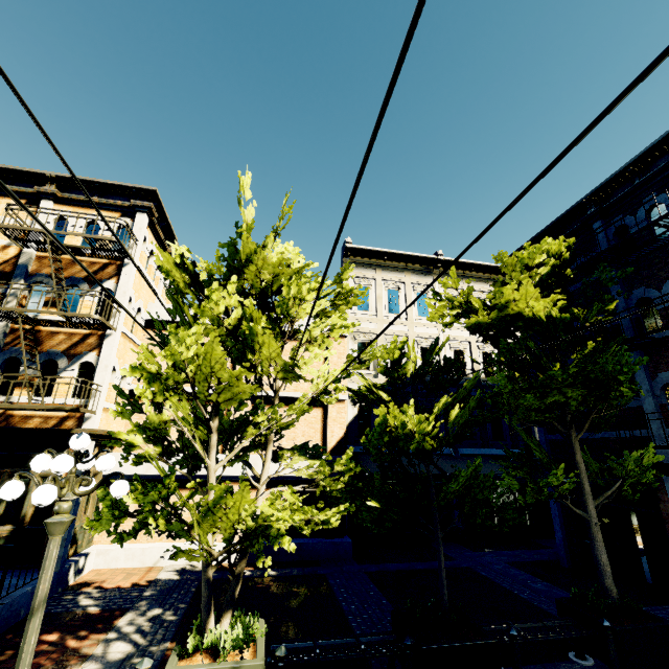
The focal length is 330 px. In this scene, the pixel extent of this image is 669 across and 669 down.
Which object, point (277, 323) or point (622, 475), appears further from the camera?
point (622, 475)

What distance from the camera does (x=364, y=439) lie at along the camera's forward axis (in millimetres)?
6559

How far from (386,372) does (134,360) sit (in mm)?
10123

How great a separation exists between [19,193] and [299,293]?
12.4m

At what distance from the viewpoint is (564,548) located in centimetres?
1138

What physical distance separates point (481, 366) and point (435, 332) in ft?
9.50

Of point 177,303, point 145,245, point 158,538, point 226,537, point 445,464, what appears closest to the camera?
point 226,537

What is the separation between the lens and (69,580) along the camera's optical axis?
9.03 meters

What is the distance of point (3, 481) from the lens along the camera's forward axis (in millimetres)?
9070

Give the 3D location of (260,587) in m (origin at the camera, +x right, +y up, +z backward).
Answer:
(-2.00, -6.89, -9.09)

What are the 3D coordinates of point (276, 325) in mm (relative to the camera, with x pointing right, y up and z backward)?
(-1163, 178, -6703)

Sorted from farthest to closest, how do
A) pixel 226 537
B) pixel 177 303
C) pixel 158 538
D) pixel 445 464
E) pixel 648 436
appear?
pixel 445 464 > pixel 158 538 > pixel 648 436 > pixel 177 303 > pixel 226 537

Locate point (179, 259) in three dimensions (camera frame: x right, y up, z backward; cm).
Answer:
(-309, 149, -667)

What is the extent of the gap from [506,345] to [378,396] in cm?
293

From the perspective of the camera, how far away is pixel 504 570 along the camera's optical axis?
10.8 metres

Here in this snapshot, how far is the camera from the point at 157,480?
38.7ft

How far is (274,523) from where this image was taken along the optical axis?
494cm

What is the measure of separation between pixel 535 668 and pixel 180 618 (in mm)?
7071

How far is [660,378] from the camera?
911 centimetres

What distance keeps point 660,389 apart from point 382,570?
9.57 m

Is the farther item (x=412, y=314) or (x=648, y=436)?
(x=412, y=314)

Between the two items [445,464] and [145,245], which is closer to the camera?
[145,245]

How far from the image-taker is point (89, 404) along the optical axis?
981cm
